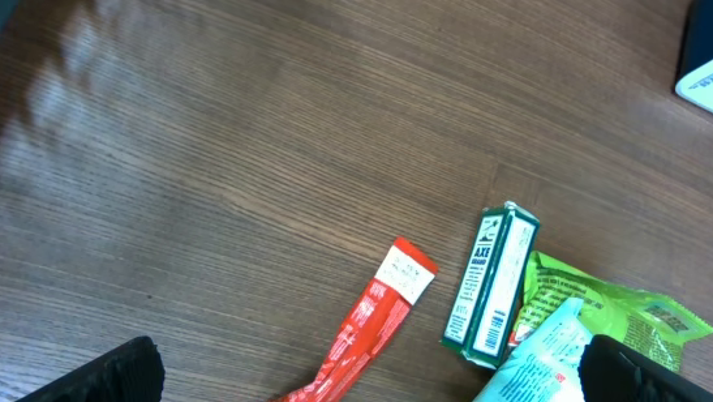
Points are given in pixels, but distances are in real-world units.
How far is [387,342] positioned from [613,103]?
26.0 centimetres

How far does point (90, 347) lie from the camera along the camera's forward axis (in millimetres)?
229

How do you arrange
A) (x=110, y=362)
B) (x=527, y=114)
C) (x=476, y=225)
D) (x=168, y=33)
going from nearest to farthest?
1. (x=110, y=362)
2. (x=168, y=33)
3. (x=476, y=225)
4. (x=527, y=114)

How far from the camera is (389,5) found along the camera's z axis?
0.297 m

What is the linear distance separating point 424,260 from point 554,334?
3.55 inches

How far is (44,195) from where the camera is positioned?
0.234 m

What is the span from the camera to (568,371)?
0.239 meters

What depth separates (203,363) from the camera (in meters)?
0.240

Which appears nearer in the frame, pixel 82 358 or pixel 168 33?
pixel 82 358

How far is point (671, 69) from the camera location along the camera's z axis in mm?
351

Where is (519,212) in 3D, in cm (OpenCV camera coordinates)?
(10.1, 0.7, 25.8)

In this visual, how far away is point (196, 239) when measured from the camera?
0.248m

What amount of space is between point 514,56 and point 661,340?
223 mm

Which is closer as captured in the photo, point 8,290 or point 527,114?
point 8,290

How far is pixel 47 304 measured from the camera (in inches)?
8.96

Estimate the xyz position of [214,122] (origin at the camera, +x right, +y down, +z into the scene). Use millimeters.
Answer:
(-85, -47, 259)

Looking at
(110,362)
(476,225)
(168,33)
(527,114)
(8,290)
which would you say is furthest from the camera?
(527,114)

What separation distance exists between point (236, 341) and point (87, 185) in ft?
0.393

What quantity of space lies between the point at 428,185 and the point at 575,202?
120mm

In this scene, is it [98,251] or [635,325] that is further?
[635,325]

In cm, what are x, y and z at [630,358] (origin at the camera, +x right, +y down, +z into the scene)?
(5.2, 3.0, 7.7)

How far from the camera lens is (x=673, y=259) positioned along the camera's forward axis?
32.6 centimetres

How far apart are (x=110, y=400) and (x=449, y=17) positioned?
0.306m
